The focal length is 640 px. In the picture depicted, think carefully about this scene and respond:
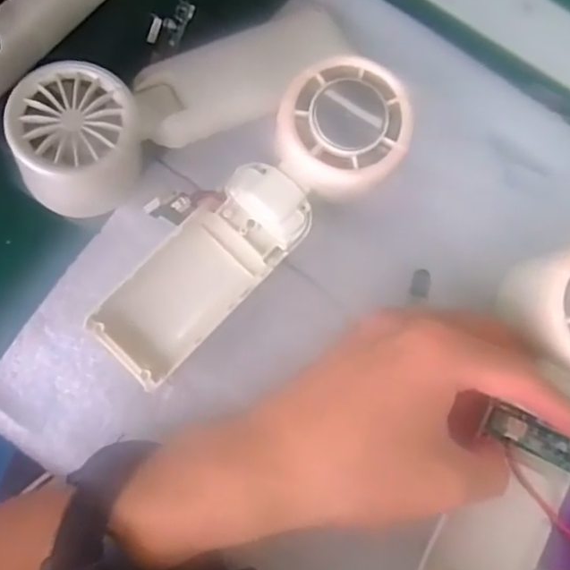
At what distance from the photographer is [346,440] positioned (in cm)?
23.4

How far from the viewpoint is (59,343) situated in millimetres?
289

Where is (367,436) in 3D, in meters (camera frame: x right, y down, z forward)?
(0.029, 0.053, 0.236)

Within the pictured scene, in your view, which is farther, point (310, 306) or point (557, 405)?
point (310, 306)

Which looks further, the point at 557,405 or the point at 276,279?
the point at 276,279

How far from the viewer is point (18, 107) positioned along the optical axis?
0.25 m

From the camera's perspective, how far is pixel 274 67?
0.994 feet

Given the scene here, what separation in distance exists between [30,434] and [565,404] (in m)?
0.23

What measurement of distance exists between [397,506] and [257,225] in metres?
0.13

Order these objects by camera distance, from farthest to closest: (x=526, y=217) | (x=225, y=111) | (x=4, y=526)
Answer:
1. (x=526, y=217)
2. (x=225, y=111)
3. (x=4, y=526)

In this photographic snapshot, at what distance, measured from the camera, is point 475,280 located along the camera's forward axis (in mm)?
319

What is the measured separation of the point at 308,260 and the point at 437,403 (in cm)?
9.7

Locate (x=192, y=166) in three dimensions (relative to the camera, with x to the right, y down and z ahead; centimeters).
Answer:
(-4.5, -5.8, 30.2)

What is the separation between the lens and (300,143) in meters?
0.26

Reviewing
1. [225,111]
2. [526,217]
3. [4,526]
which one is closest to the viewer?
[4,526]

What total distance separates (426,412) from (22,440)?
177 millimetres

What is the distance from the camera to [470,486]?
0.25 meters

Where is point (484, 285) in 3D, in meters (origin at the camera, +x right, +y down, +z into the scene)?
(0.096, -0.001, 0.319)

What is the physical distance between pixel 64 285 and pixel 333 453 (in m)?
0.14

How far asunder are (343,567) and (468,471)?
0.08 meters

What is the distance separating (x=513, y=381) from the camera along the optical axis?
0.26 metres

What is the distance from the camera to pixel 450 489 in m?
0.24
